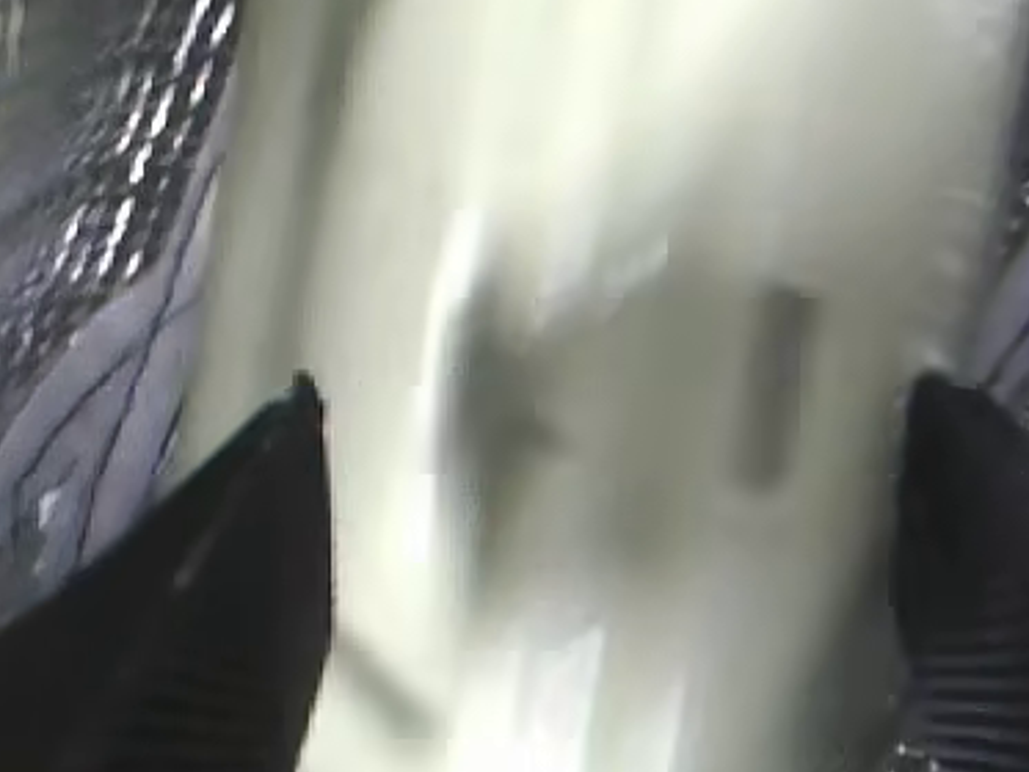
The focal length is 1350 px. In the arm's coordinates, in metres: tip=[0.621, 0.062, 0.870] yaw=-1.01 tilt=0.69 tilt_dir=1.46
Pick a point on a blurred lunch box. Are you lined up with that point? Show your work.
Blurred lunch box: at (600, 285)
Where the gripper would land, going straight down: (617, 487)
Error right in the image ≈ 0.001 m
Error up in the image ≈ 0.018 m
Image right, in the arm's axes = (cos(yaw), sin(yaw)) = (cos(-1.01), sin(-1.01)) = (0.532, -0.847)
Image up, in the arm's axes = (-sin(yaw), cos(yaw)) = (0.847, 0.532)
Move = error right × image right + error up × image up = 0.001 × (0.532, -0.847) + 0.018 × (0.847, 0.532) = (0.016, 0.009) m
New position = tip + move = (0.621, 0.062) + (0.016, 0.009) = (0.637, 0.071) m
Length of the move = √(0.016² + 0.009²) = 0.018 m
Lined up (within 0.02 m)? 0.018 < 0.02, so yes
